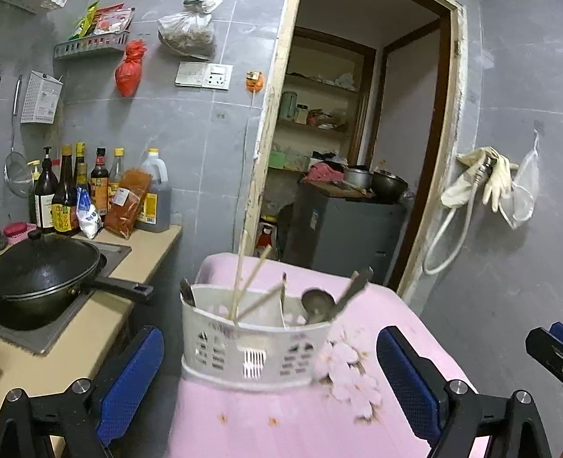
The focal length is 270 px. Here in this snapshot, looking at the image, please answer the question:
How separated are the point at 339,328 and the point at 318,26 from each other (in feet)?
7.35

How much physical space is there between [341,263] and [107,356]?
124.1cm

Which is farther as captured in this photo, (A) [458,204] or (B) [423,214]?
(B) [423,214]

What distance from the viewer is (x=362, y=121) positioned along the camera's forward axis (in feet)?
6.60

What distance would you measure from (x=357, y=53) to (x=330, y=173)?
43.57 inches

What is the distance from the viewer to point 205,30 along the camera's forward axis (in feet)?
2.03

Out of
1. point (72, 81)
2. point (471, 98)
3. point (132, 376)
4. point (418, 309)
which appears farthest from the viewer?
point (418, 309)

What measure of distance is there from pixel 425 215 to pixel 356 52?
1.63 metres

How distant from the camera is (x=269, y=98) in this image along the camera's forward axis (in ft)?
2.62

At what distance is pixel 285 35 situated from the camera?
734 millimetres

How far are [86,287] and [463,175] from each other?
3.955 ft

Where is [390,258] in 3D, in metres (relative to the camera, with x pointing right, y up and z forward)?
(0.633, -0.160, 1.477)

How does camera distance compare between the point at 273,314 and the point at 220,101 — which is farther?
the point at 220,101

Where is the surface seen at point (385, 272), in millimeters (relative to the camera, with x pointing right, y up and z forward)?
(612, -243, 1500)

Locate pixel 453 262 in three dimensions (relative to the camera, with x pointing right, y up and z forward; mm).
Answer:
(727, -123, 969)

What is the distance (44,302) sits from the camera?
1.092 feet

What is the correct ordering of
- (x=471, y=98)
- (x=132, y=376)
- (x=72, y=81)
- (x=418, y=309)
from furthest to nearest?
(x=418, y=309) → (x=471, y=98) → (x=72, y=81) → (x=132, y=376)

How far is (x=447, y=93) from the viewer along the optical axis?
0.89m

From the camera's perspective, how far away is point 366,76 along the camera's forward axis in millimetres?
1904

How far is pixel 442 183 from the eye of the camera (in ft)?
3.12

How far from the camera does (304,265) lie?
149.6 centimetres

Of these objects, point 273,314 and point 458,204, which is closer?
point 273,314

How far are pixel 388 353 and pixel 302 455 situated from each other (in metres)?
0.25
